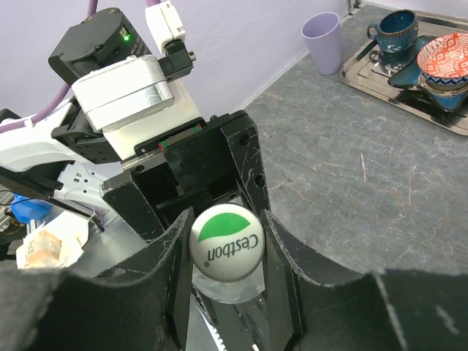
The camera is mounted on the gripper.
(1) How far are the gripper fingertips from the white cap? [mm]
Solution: 29mm.
